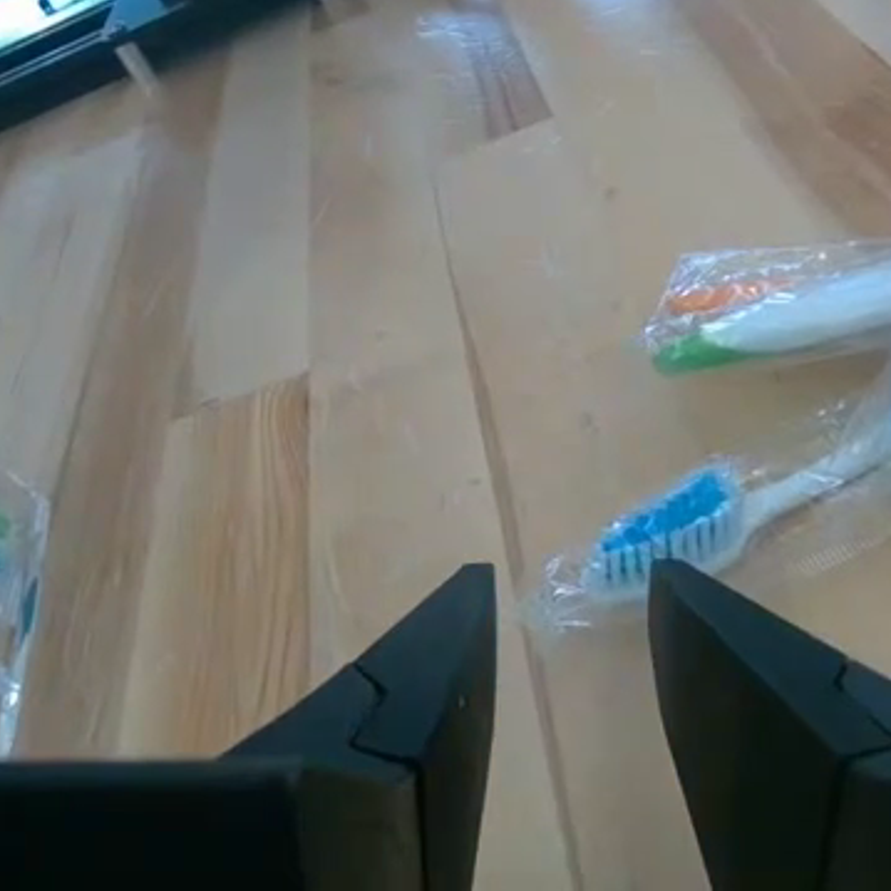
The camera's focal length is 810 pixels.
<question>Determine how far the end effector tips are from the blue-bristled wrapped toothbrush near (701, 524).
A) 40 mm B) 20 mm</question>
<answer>A) 40 mm</answer>
